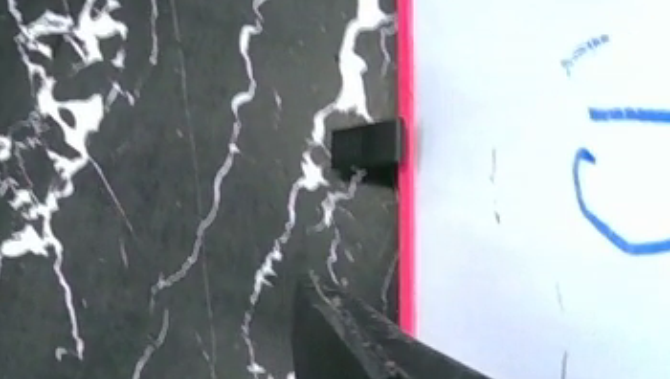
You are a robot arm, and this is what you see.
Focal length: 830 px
distance from camera to the pink-framed whiteboard at 644,16? Round it.
The camera is 19 cm from the pink-framed whiteboard at 644,16.
How far is the spot at 198,18 from me, looking through this camera? Round it.
It's about 30 cm away.
depth from camera for the spot at 123,221
Round it.
29 cm from the camera.
ok so the spot at 245,356 and the spot at 628,156, which one is further away from the camera in this shot
My answer is the spot at 245,356.
Any idea how far the pink-framed whiteboard at 644,16 is from the spot at 198,18? Round it.
Estimated: 16 cm.
The spot at 609,355 or the spot at 245,309: which one is nearer the camera?
The spot at 609,355 is closest.
what's the real distance the spot at 609,355 to the spot at 123,221
Round it.
Roughly 17 cm.
